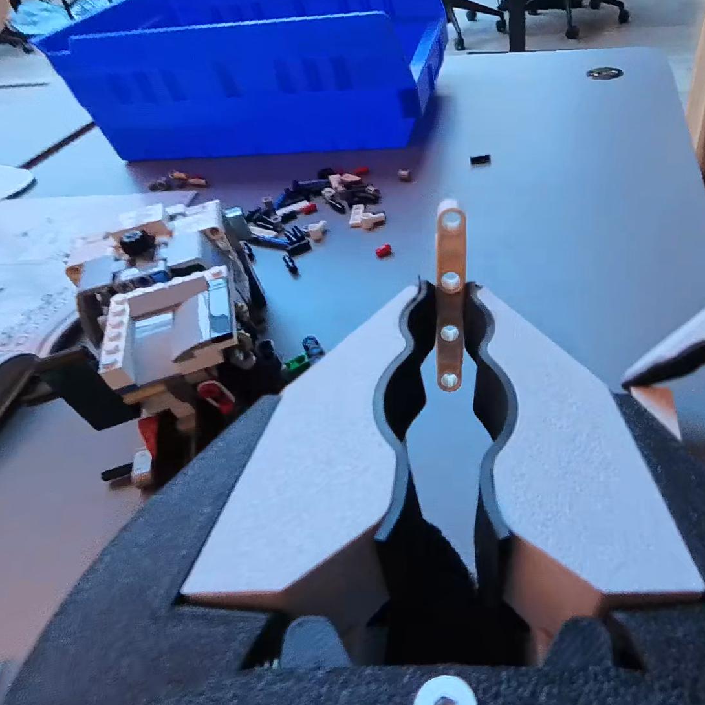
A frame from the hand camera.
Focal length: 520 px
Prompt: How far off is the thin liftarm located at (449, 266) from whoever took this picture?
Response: around 5.2 in

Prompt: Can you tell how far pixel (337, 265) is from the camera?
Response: around 13.3 in

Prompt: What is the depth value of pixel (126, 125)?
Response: around 19.4 in

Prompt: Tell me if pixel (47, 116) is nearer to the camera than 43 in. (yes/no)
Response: yes

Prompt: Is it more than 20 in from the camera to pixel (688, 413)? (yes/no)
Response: no

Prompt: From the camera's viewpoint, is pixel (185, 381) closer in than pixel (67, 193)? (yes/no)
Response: yes

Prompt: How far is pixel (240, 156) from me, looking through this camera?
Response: around 19.2 in

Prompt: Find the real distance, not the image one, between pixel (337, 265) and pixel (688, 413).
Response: around 8.6 in

